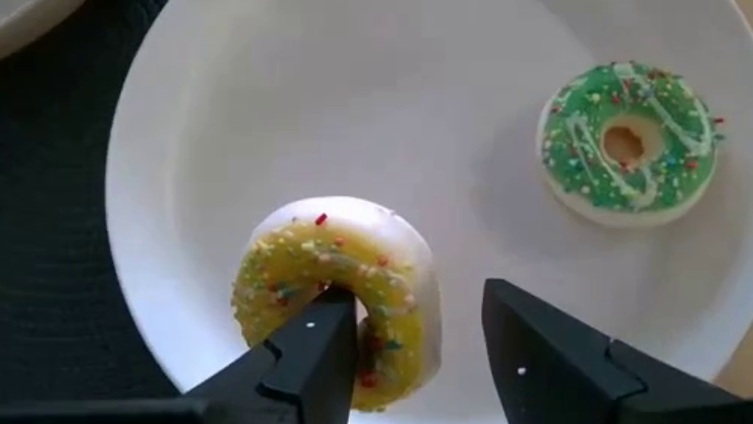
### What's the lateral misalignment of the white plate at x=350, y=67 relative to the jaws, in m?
left: 0.021 metres

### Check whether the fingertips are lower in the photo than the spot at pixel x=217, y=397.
no

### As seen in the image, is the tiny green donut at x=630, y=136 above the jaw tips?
yes

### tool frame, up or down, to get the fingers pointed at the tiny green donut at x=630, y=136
up

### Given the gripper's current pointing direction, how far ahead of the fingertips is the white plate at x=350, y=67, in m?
about 0.086 metres

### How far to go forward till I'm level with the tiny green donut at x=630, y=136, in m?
about 0.047 metres

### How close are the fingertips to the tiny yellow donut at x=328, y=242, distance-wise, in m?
about 0.029 metres

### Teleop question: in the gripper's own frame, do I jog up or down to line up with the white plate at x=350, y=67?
up

